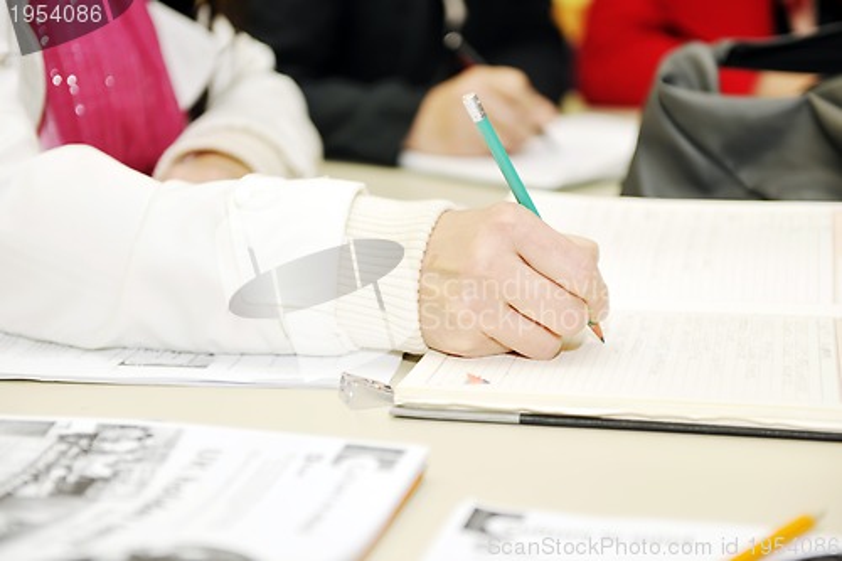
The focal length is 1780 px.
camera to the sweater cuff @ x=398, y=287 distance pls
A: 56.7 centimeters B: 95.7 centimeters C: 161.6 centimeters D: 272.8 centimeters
B
